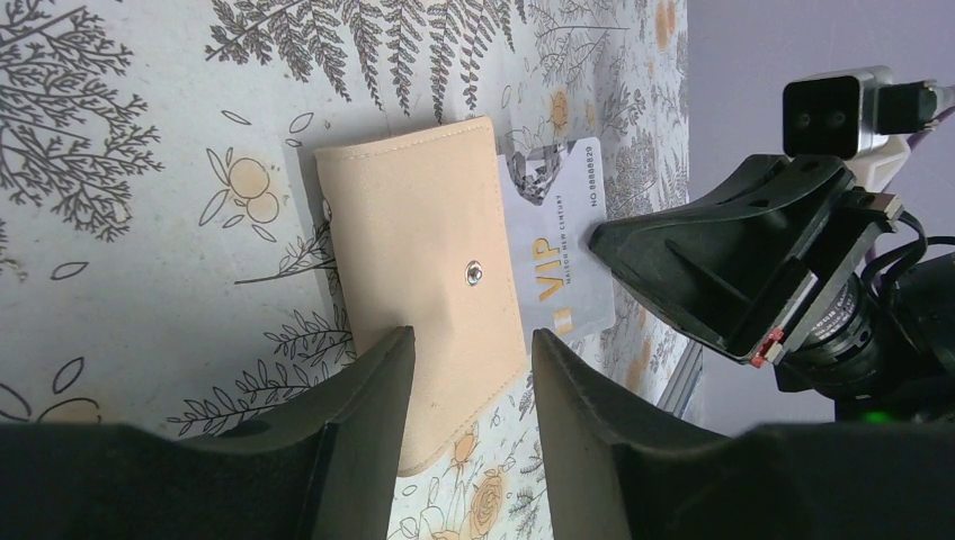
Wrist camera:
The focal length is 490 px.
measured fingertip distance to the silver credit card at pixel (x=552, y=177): 0.08 metres
